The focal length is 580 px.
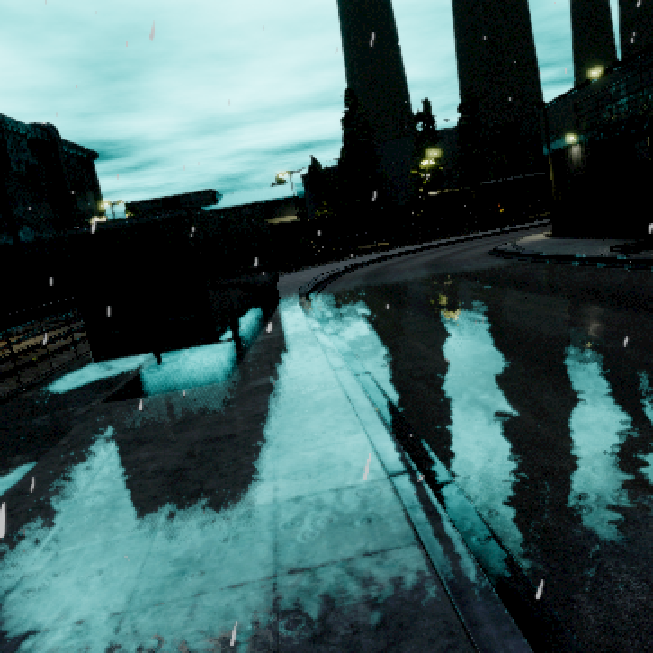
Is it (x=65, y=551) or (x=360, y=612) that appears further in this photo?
(x=65, y=551)

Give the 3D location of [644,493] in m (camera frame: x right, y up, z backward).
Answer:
(3.12, -1.63, -5.51)

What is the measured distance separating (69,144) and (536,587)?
61549 millimetres

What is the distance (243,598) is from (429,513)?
5.96 feet

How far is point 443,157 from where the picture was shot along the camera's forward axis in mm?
74369

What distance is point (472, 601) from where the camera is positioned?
4.05 m

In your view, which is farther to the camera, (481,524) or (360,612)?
(481,524)

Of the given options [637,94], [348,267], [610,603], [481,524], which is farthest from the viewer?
[348,267]

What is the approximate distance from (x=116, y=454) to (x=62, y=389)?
9.29 m

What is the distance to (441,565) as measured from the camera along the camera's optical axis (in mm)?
4533

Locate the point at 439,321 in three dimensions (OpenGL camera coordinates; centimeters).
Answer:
(327, 15, -1634)

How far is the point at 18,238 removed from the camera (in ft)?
146

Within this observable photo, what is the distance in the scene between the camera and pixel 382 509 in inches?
222

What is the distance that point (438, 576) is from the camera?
4.44m

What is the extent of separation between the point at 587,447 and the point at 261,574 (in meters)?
4.13

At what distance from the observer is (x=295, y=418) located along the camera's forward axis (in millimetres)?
9035

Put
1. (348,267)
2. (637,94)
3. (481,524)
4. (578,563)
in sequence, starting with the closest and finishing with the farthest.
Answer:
(578,563) < (481,524) < (637,94) < (348,267)

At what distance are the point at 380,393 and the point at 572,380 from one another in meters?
3.21

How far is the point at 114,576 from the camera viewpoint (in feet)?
17.7

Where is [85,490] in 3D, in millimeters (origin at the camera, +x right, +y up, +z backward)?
(-3137, -2145, -7676)

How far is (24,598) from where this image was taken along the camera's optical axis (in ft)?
17.4

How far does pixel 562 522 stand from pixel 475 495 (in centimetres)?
100

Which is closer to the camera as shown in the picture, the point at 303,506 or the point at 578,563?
the point at 578,563
